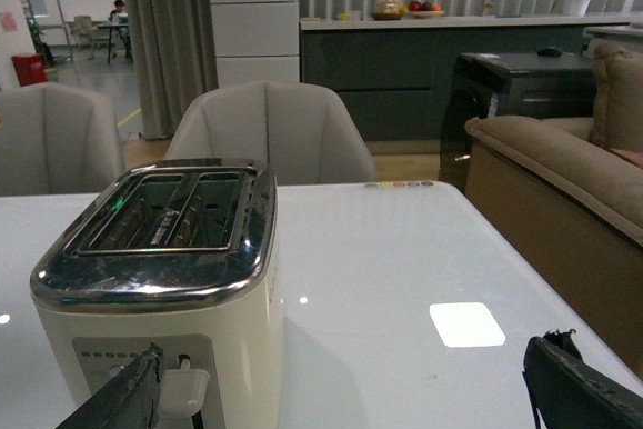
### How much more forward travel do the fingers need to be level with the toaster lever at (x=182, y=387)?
10.2 cm

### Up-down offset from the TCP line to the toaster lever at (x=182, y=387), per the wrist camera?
12.1 cm down

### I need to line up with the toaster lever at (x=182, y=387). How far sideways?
6.8 cm left

